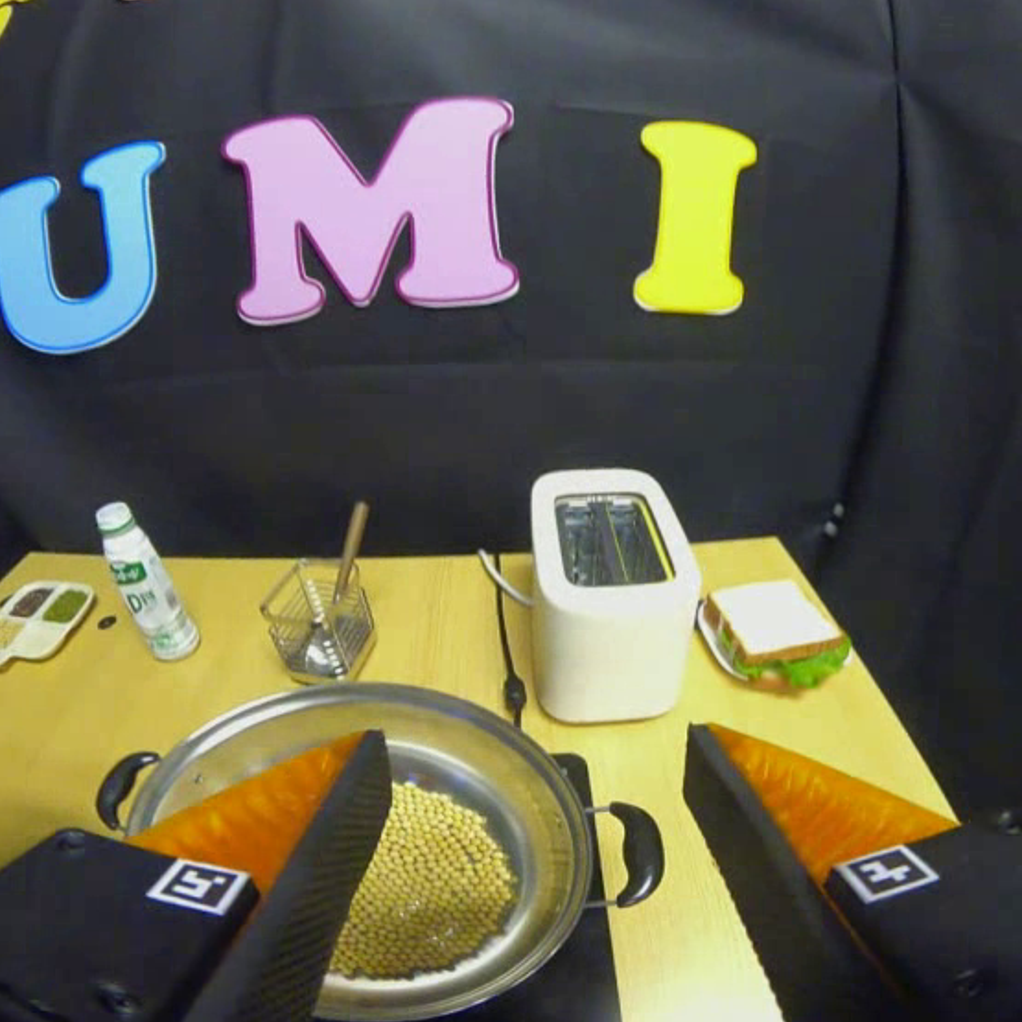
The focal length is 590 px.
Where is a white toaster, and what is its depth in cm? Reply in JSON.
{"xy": [612, 547], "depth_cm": 49.0}
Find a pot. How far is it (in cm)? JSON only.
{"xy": [464, 755], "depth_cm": 36.0}
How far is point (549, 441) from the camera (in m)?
0.857
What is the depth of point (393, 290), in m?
0.723
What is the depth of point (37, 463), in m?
0.707
